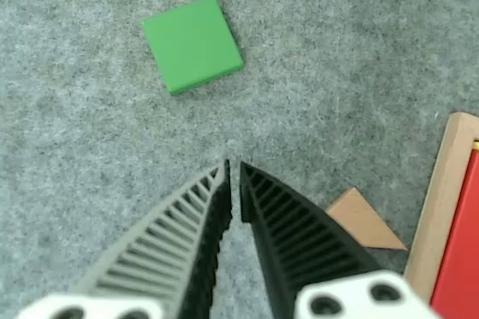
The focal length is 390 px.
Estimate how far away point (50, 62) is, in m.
0.18
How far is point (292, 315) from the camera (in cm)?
7.4
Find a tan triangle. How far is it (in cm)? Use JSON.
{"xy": [363, 219], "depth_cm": 16.6}
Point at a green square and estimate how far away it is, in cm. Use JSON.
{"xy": [190, 44], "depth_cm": 17.2}
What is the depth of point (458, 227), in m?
0.16
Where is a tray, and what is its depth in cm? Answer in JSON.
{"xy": [438, 204], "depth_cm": 16.6}
